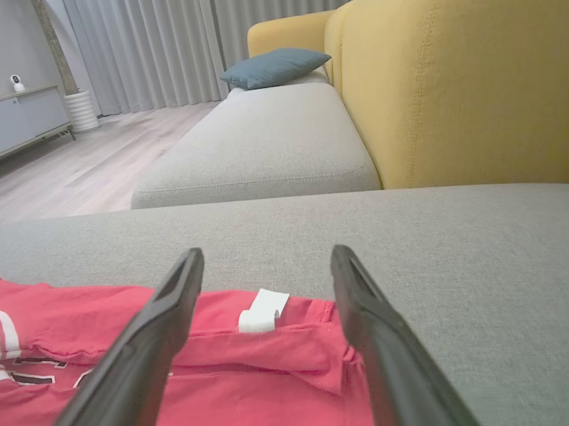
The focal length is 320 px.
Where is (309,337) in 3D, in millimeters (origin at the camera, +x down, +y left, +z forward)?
(83, -17, 207)

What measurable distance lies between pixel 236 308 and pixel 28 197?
2034 millimetres

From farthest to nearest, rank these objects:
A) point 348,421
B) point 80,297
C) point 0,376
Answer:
point 80,297, point 0,376, point 348,421

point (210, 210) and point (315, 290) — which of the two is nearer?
point (315, 290)

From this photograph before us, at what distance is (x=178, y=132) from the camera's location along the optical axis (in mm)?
2597

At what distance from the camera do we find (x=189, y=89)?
371.3 cm

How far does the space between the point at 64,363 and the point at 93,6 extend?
432.7 centimetres

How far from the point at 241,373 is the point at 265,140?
2.073 ft

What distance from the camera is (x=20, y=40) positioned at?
269.2cm

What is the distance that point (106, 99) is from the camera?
3.794 meters

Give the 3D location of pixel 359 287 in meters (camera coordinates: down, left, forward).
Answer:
(0.021, -0.021, 0.090)

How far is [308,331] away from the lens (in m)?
0.210

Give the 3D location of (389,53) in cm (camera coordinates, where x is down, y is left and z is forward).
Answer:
(-29.5, -19.4, 61.5)

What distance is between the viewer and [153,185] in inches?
27.53

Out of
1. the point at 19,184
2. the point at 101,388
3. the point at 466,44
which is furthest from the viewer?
the point at 19,184

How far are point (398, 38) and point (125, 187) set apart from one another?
1516 mm

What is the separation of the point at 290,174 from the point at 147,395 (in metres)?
0.610

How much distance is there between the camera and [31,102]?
2408 mm

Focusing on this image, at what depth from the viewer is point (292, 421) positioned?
0.188m

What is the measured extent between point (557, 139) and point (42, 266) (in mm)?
783

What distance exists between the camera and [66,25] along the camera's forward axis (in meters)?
3.337

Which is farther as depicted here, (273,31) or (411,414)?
(273,31)

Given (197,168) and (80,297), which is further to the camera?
(197,168)
